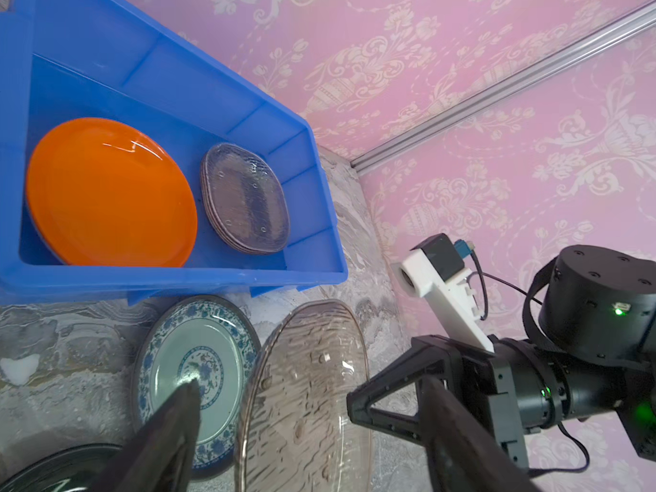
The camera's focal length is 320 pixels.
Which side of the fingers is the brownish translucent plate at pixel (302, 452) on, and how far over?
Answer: Looks like 0.2 inches left.
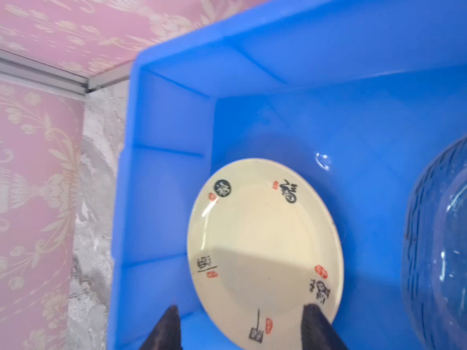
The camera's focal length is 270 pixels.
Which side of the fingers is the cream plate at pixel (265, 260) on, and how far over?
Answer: Looks like 0.9 inches right.
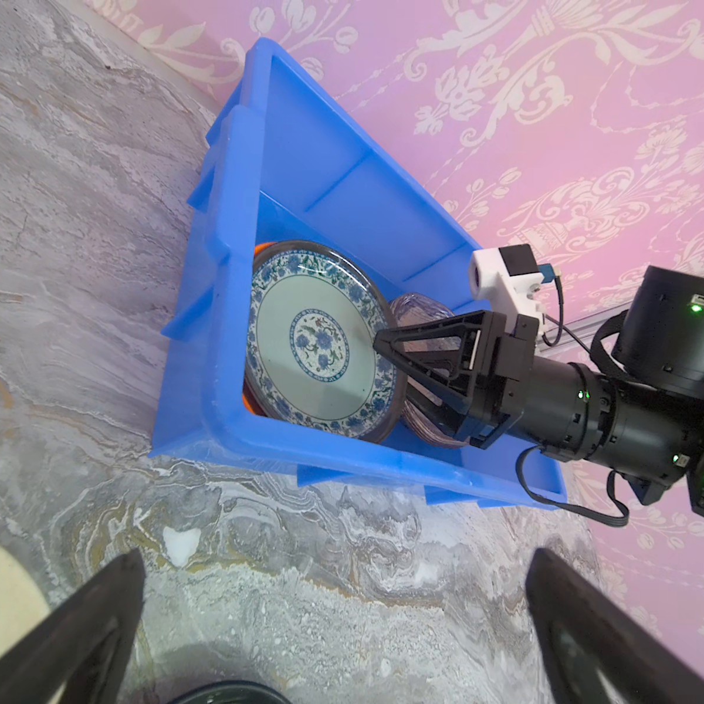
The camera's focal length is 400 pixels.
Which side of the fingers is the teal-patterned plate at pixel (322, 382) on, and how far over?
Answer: Looks like 0.4 inches left.
